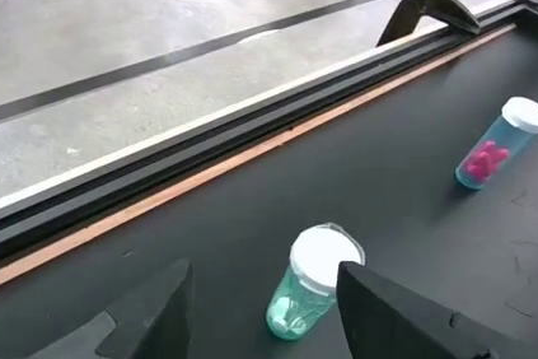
the white cap at pixel x=323, y=255 range from camera - 15.8 cm
the white cap at pixel x=323, y=255 L/R - right
